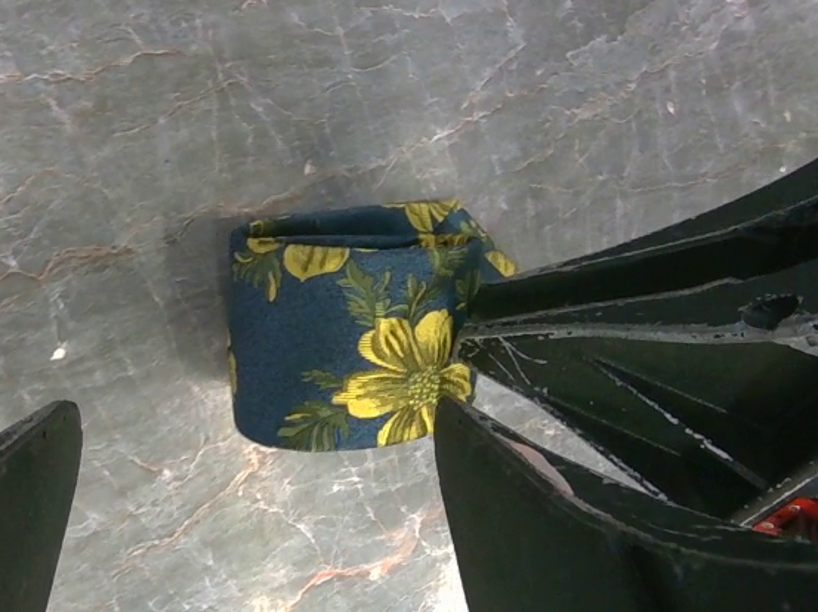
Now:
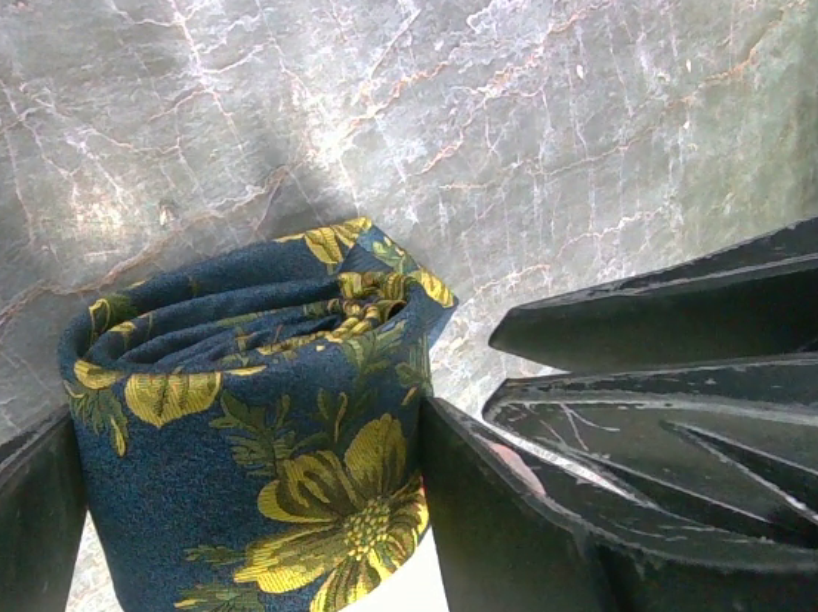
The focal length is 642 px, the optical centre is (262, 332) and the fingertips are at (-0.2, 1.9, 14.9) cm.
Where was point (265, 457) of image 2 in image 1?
[368, 312]
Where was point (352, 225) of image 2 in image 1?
[444, 204]
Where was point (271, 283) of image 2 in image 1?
[375, 234]
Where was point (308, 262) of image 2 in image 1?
[404, 227]
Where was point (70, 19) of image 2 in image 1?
[266, 24]
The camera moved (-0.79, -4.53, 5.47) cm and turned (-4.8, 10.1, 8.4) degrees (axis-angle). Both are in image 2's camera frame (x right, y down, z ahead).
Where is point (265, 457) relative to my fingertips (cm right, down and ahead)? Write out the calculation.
Match in image 1: (368, 312)
Lens distortion: small
With the camera's turn undone = (368, 312) rotated by (4.8, -10.1, -8.4) degrees = (247, 252)
Disparity in y = 252 − 457 = -205 px
Pixels from centre = 252 − 332 = -80 px
Depth = (focal length × move down − pixels from centre × move ahead) / disparity = (642 × (-4.53) − (-80) × 5.47) / (-205) = (-2908.26 − (-437.6)) / (-205) = -2470.66 / (-205) = 12.1 cm
Right of the camera = (x − centre x) × depth / focal length = (265 − 262) × 12.1 / 642 = 0.1 cm
Down from the camera = (y − centre y) × depth / focal length = (457 − 332) × 12.1 / 642 = 2.4 cm
From the fingertips = (right, down, depth) − fingertips = (0.1, 2.4, 12.1) − (-0.2, 1.9, 14.9) = (0.3, 0.5, -2.8) cm
Would closing now pinch that exact spot? no
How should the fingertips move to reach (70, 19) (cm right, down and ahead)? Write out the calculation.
Match in image 1: (266, 24)
Lens distortion: small
With the camera's turn undone = (266, 24) rotated by (4.8, -10.1, -8.4) degrees = (97, -41)
Disparity in y = -41 − 19 = -60 px
Pixels from centre = -41 − 332 = -373 px
Depth = (focal length × move down − pixels from centre × move ahead) / disparity = (642 × (-4.53) − (-373) × 5.47) / (-60) = (-2908.26 − (-2040.31)) / (-60) = -867.95 / (-60) = 14.5 cm
Right of the camera = (x − centre x) × depth / focal length = (70 − 262) × 14.5 / 642 = -4.3 cm
Down from the camera = (y − centre y) × depth / focal length = (19 − 332) × 14.5 / 642 = -7.1 cm
From the fingertips = (right, down, depth) − fingertips = (-4.3, -7.1, 14.5) − (-0.2, 1.9, 14.9) = (-4.1, -9.0, -0.4) cm
Would closing now pinch that exact spot? no
